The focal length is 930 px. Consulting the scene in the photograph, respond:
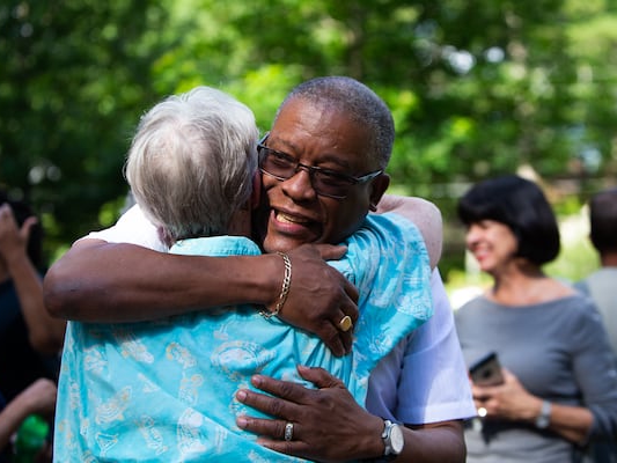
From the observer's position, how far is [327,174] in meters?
2.27

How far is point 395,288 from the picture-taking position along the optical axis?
2.22m

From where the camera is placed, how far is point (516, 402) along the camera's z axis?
158 inches

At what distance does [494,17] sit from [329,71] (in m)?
2.55

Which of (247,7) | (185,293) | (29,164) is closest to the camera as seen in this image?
(185,293)

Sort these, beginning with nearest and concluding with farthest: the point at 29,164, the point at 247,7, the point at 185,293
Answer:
1. the point at 185,293
2. the point at 29,164
3. the point at 247,7

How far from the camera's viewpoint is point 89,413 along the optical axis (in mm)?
2063

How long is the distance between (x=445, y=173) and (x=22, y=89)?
6.78m

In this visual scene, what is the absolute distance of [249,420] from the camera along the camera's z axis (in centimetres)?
197

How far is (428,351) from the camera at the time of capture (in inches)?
94.1

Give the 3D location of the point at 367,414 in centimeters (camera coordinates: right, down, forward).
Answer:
(13, 42, 212)

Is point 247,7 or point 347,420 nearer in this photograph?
point 347,420

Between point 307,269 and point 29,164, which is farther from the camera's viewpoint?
point 29,164

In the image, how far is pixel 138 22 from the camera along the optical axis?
1066 centimetres

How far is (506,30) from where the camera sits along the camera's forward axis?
13653 millimetres

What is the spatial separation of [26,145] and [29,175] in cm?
40

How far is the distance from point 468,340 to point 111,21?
7.07 meters

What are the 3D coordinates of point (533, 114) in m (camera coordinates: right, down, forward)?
(3.58, -1.87, 14.82)

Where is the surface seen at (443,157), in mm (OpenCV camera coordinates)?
(1858, -1008, 12750)

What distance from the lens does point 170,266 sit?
6.61 ft

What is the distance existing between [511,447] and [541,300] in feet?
2.29

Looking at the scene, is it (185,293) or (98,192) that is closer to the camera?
(185,293)

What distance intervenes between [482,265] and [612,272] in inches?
38.2
